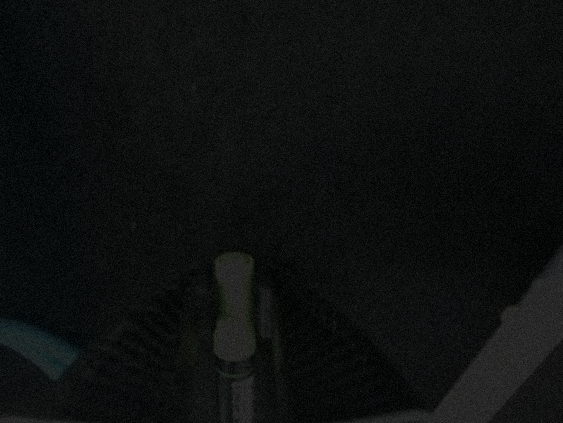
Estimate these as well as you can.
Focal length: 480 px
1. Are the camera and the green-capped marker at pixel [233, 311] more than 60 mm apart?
Yes
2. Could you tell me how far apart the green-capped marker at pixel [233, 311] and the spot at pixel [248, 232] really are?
20 mm
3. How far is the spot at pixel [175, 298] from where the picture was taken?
112 mm
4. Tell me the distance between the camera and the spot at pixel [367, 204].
121 mm
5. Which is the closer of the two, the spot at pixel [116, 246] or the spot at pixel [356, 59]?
The spot at pixel [356, 59]
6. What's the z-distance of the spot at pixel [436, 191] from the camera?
118 mm
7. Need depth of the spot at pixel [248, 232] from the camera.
127 mm
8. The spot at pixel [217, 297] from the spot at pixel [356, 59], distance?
65 mm
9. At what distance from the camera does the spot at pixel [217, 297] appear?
123 mm
